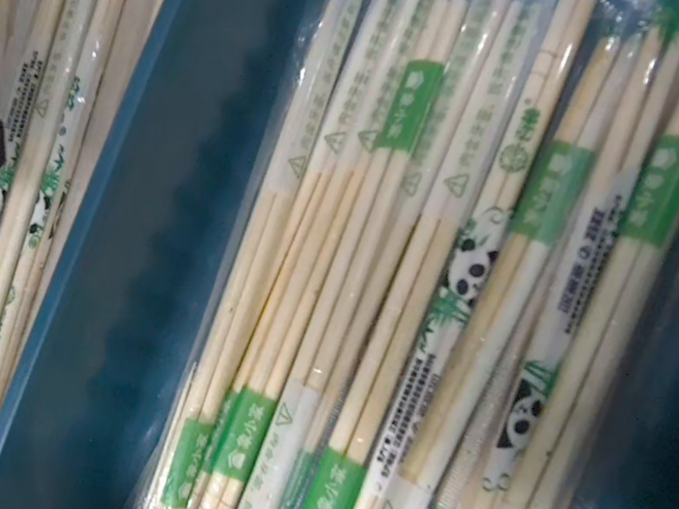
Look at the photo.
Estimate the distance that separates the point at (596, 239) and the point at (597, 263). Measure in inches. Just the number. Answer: 0.2
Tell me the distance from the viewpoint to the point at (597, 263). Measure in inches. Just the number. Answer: 7.7
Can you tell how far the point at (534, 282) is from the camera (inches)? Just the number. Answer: 7.8
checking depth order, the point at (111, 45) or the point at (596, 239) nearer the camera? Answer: point at (596, 239)
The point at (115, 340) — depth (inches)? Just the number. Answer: 7.6
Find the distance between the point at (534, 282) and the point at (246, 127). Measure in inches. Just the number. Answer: 3.9
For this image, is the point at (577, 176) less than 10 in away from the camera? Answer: Yes.
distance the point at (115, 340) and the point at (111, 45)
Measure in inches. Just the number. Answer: 4.9
